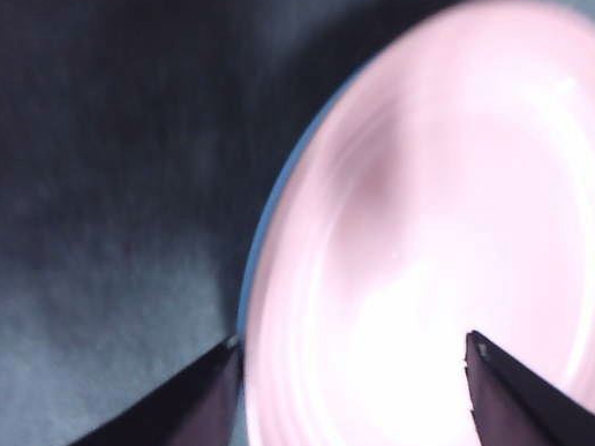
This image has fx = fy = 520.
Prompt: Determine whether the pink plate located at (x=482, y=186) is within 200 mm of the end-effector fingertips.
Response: Yes.

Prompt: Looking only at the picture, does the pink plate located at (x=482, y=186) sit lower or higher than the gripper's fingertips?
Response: Higher.

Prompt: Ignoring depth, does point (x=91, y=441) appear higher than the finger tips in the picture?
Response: No.

